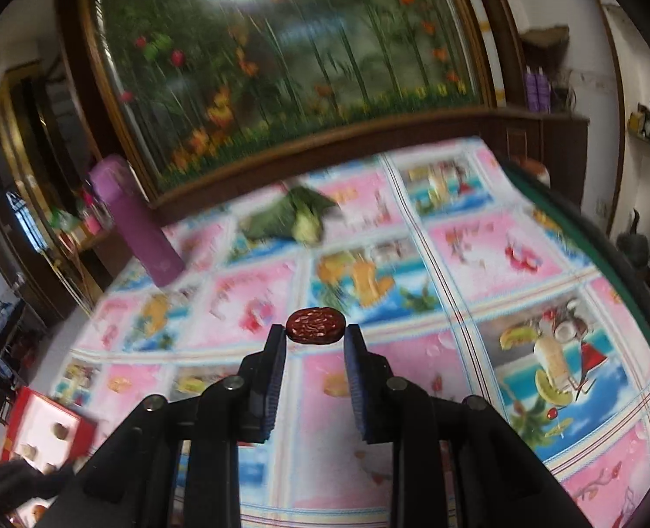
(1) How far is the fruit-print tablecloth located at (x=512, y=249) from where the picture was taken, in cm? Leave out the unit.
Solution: 24.1
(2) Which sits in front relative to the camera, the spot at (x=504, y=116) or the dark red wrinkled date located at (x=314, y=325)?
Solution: dark red wrinkled date located at (x=314, y=325)
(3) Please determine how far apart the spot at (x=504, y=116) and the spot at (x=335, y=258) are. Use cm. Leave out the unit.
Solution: 118.4
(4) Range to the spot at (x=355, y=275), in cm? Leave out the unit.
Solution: 28.2
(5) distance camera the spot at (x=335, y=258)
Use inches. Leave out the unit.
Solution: 12.5
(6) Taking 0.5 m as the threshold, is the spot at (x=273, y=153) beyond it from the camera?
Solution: Yep.
